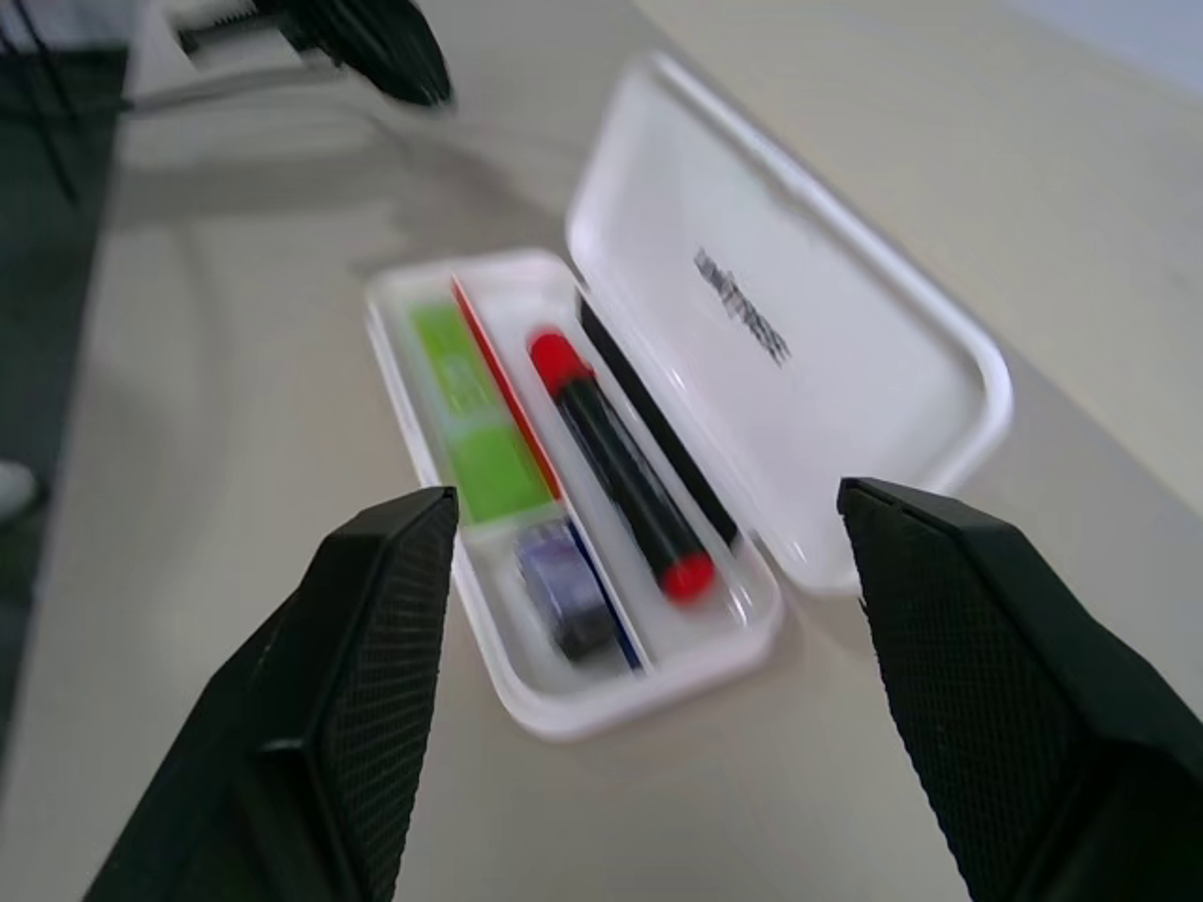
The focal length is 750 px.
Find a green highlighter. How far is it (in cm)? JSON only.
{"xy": [499, 480], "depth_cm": 25.9}
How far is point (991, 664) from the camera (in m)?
0.07
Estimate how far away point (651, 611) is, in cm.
23.2
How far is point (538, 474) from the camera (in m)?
0.26
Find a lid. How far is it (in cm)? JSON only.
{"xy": [799, 356], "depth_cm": 24.6}
